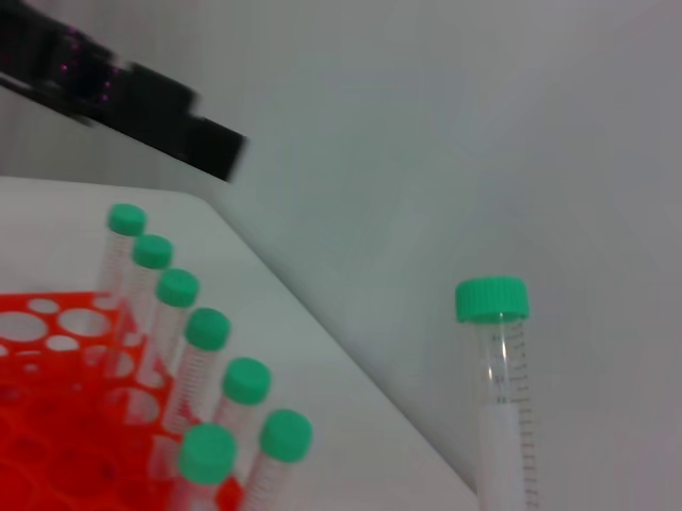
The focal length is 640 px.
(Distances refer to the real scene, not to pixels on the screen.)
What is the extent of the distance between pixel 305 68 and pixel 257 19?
0.10m

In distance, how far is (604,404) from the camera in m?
0.42

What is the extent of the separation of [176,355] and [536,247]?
0.25 metres

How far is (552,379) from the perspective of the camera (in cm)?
44.7

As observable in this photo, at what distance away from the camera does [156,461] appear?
330 millimetres

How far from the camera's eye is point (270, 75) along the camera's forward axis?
65.5 cm

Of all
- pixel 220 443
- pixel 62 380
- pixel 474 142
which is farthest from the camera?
pixel 474 142

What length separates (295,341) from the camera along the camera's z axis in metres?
0.58

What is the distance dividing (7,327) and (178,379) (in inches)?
4.80

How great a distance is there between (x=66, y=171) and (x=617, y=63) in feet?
2.71

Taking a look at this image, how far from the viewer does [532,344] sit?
17.97 inches

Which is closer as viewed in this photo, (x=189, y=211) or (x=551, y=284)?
(x=551, y=284)

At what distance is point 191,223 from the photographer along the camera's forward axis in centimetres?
69.8

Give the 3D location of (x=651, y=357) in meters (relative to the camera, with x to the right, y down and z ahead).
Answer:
(0.185, 0.061, 0.398)

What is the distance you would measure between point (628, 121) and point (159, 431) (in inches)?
12.85

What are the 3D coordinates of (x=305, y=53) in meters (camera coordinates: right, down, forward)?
(-0.041, -0.193, 0.614)

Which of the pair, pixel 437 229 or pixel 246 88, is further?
pixel 246 88

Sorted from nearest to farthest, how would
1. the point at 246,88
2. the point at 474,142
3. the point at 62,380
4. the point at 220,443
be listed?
1. the point at 220,443
2. the point at 62,380
3. the point at 474,142
4. the point at 246,88

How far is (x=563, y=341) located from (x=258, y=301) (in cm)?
28.7

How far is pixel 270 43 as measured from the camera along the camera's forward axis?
2.139ft

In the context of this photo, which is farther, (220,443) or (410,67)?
(410,67)

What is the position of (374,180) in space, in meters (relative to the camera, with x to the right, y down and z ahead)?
(0.023, -0.067, 0.558)

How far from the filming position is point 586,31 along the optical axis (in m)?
0.41
